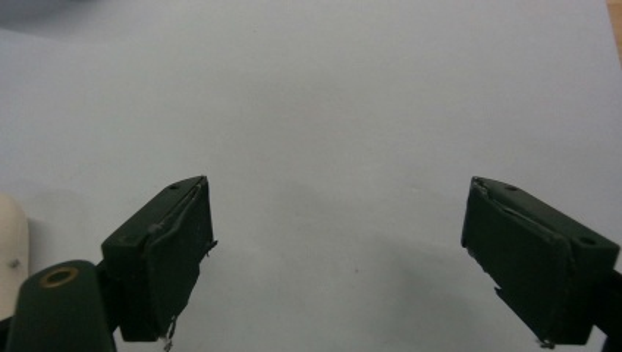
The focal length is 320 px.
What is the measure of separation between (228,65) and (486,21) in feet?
0.520

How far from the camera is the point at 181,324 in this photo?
11.3 cm

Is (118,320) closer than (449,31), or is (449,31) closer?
(118,320)

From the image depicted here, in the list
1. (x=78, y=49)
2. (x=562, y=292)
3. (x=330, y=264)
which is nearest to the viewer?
(x=562, y=292)

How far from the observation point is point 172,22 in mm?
186

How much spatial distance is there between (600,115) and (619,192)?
45 millimetres

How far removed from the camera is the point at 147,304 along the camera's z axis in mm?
64

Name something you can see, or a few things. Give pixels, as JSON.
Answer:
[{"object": "soap", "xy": [12, 245]}]

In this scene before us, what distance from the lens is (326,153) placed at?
0.147m

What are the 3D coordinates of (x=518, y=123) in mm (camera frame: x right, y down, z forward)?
(104, -26, 158)

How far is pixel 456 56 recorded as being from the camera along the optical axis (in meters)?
0.179

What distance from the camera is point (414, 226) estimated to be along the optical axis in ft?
0.433

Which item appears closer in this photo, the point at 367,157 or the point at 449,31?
the point at 367,157

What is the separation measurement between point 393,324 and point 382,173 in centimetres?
6.1

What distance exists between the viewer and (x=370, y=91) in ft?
0.540

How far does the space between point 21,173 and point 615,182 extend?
26.7 cm

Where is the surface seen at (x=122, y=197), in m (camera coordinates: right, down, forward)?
(-0.080, 0.009, 0.135)

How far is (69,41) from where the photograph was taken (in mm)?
177
